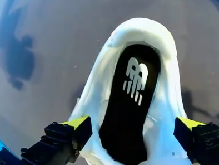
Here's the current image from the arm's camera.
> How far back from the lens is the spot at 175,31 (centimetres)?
17.8
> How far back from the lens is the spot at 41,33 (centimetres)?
22.5
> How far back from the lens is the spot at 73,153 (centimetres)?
7.3
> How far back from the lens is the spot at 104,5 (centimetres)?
20.0
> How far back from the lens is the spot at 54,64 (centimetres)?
21.8
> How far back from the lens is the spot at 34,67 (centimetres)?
22.8
